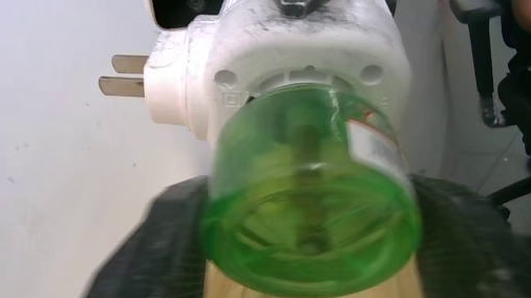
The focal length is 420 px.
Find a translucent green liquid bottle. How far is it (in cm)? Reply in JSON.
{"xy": [313, 215], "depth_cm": 8.0}
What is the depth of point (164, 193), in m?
0.088
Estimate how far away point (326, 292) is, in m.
0.091
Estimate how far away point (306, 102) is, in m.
0.090
